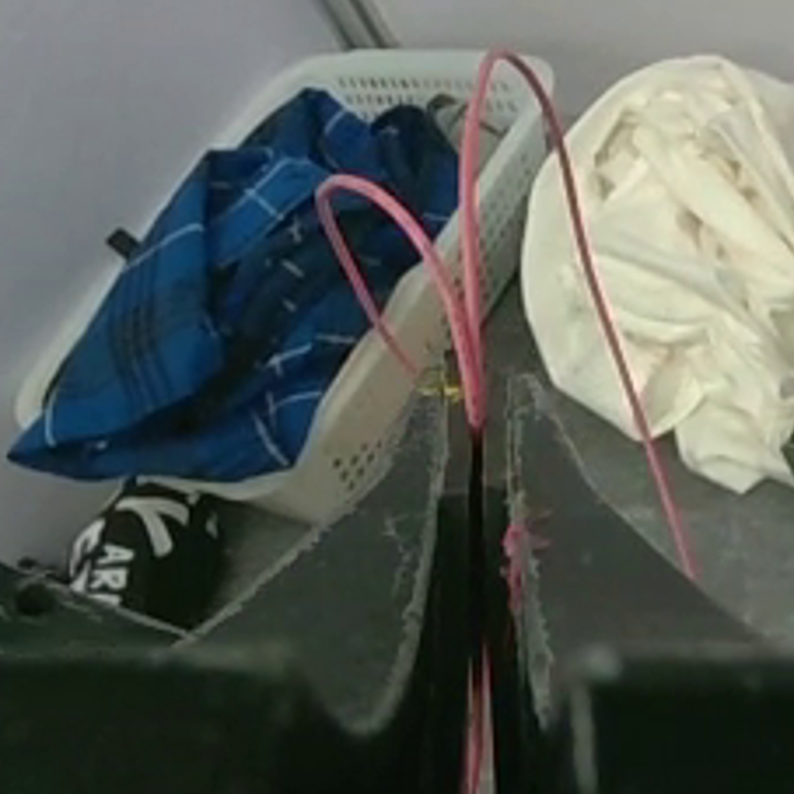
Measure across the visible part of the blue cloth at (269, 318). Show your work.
Physical size ≈ 12.8 cm
Edge pixels: (145, 240), (340, 364)
Size in the image = √((340 - 145)² + (364 - 240)²) = 231 px
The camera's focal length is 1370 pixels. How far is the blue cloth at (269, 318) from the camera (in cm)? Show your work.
Depth = focal length · physical size / size in the image = 1370 · 12.8 / 231 = 75.9 cm
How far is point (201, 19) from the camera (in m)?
0.98
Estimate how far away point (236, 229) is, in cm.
76.0
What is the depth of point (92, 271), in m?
0.93
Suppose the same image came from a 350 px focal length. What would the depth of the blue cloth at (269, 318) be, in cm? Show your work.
Depth = focal length · physical size / size in the image = 350 · 12.8 / 231 = 19.4 cm
